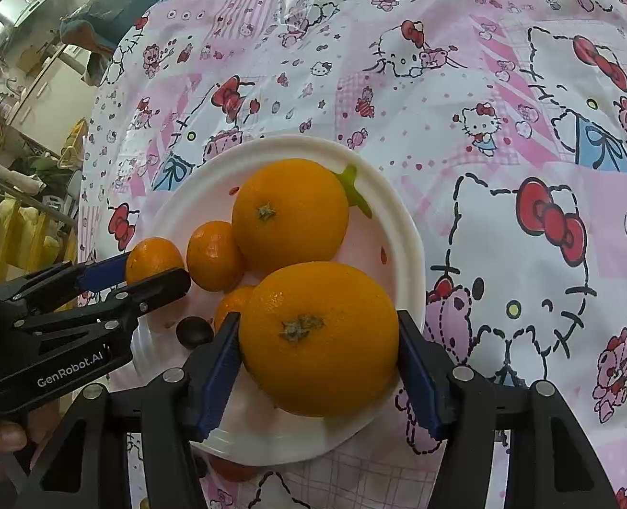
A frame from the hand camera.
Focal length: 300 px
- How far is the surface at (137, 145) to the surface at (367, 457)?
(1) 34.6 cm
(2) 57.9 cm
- 1
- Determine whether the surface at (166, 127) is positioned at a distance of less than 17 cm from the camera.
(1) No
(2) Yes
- 1
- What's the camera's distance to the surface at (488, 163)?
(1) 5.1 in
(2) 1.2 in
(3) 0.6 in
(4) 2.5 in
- 1
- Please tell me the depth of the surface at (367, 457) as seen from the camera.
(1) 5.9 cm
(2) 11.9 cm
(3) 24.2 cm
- 2
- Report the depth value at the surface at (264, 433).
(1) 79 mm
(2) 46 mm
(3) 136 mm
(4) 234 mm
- 3
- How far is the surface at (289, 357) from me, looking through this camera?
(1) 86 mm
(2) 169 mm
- 1
